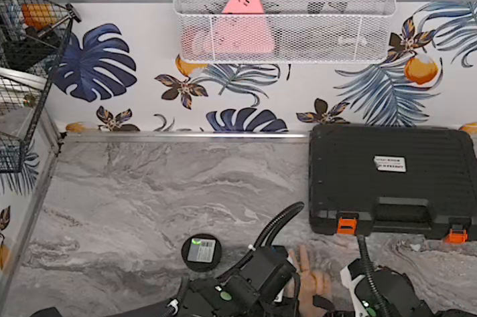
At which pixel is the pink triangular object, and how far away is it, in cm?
(244, 19), 94.1 cm
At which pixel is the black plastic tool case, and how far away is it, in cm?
(415, 181), 106.5 cm
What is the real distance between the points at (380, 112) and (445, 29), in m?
0.253
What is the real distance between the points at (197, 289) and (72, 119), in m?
0.796
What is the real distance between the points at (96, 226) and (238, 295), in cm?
51.9
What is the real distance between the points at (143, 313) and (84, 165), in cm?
73.5
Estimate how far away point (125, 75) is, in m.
1.146
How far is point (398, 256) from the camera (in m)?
1.031
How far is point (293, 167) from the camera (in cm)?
118.5
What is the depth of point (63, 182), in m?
1.163
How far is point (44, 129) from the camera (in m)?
1.216
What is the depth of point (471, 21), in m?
1.030
